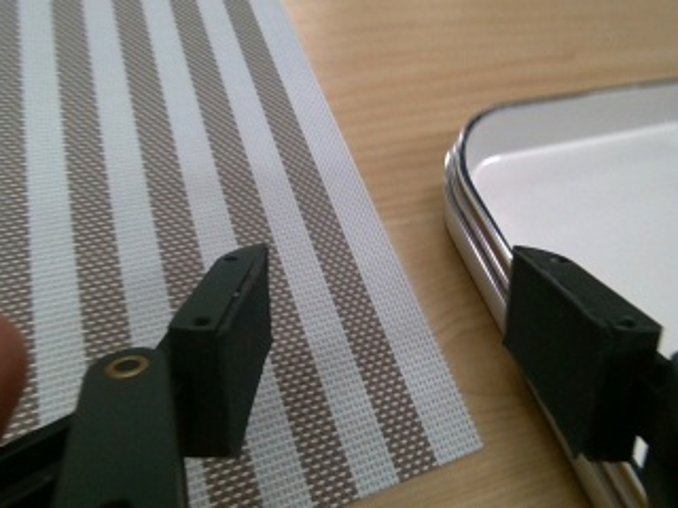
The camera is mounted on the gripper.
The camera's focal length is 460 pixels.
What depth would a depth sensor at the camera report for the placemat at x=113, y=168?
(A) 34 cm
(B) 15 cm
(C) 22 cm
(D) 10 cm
(B) 15 cm
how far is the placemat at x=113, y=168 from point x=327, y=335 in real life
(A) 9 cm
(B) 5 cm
(A) 9 cm
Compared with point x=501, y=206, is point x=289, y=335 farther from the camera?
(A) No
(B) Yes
(A) No
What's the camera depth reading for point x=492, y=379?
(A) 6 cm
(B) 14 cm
(B) 14 cm
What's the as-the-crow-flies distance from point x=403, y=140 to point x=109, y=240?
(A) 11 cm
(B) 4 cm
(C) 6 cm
(A) 11 cm
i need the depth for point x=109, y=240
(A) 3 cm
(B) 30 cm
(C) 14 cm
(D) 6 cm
(C) 14 cm
